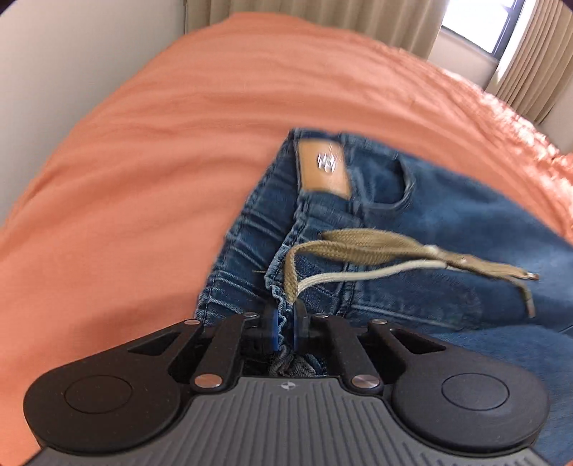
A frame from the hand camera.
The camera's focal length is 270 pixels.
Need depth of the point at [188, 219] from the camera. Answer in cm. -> 20.8 cm
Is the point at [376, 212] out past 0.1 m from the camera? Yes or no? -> yes
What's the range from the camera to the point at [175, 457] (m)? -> 0.035 m
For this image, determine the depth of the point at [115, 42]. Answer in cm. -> 60.6 cm
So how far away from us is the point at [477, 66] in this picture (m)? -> 1.130 m
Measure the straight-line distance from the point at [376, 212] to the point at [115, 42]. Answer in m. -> 1.040 m
